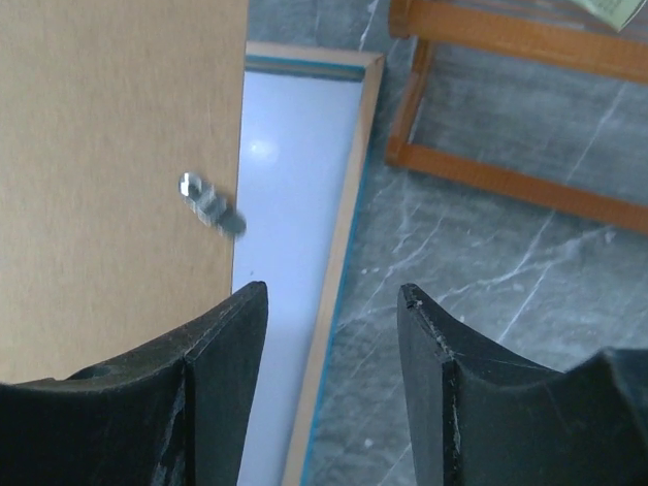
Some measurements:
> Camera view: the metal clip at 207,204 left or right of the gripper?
Hmm, left.
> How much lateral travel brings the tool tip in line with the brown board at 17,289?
Around 7.4 centimeters to the left.
